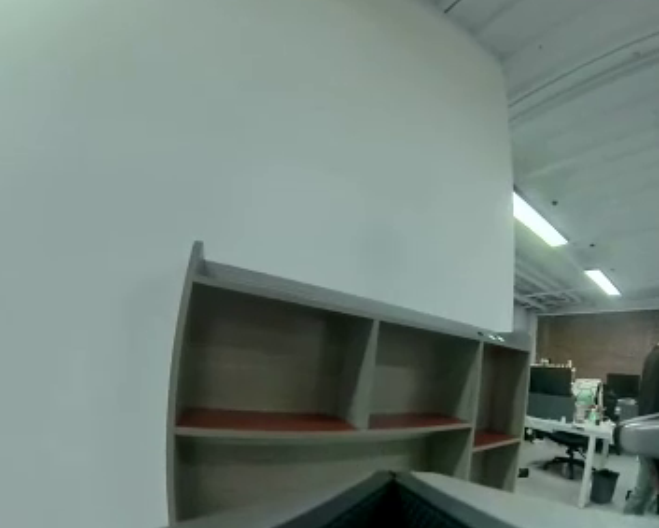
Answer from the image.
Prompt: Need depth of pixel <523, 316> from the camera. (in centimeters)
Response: ~407.6 cm

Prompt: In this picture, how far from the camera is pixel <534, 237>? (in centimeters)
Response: ~282.4 cm

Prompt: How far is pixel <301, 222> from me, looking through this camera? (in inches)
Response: ~24.3 in

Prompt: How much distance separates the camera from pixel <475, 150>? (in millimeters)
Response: ~949 mm

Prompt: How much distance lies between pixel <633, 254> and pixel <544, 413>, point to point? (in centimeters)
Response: ~250.1 cm

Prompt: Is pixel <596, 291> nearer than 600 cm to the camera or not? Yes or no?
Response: Yes

